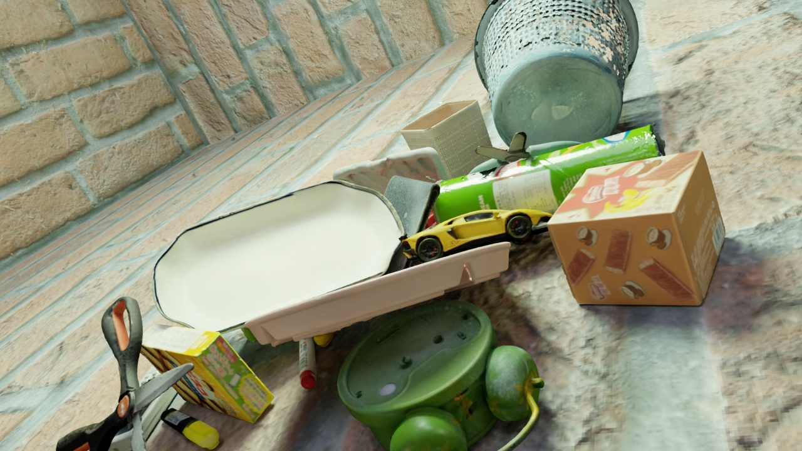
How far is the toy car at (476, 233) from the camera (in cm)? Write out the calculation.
Edges: (402, 246), (551, 216)
Physical span parallel to the image plane ≈ 15.0 cm
Apparent span = √((551 - 402)² + (246 - 216)²) = 152 px
Focal length ≈ 570 px
Distance from the camera = focal length · physical span / apparent span = 570 · 15.0 / 152 = 56.2 cm
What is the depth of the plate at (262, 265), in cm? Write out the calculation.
Edges: (154, 297), (397, 214)
Physical span parallel to the image plane ≈ 27.6 cm
Apparent span = √((397 - 154)² + (297 - 214)²) = 257 px
Distance from the camera = focal length · physical span / apparent span = 570 · 27.6 / 257 = 61.2 cm
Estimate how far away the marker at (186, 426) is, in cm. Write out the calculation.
Edges: (162, 412), (219, 444)
Physical span parallel to the image plane ≈ 6.1 cm
Apparent span = √((219 - 162)² + (444 - 412)²) = 65 px
Distance from the camera = focal length · physical span / apparent span = 570 · 6.1 / 65 = 53.5 cm
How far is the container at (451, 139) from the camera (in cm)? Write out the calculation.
Edges: (408, 147), (480, 107)
Physical span parallel to the image plane ≈ 11.2 cm
Apparent span = √((480 - 408)² + (147 - 107)²) = 82 px
Distance from the camera = focal length · physical span / apparent span = 570 · 11.2 / 82 = 77.9 cm
